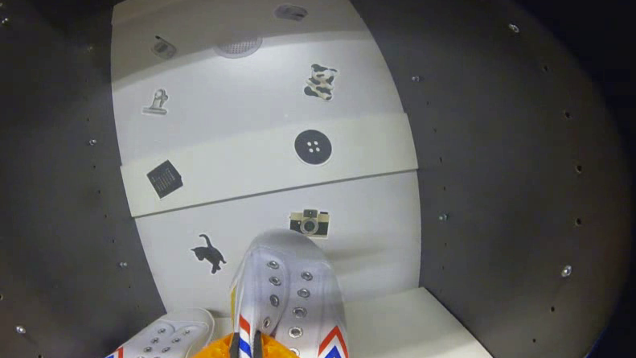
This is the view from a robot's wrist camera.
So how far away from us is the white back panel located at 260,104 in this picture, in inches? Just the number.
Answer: 10.7
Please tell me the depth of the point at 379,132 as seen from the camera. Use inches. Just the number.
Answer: 11.3
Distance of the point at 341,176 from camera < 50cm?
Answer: yes
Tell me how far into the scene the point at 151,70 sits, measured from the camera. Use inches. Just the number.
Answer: 10.2
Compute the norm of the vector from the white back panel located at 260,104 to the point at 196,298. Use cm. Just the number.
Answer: 26.8
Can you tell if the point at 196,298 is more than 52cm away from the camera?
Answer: no
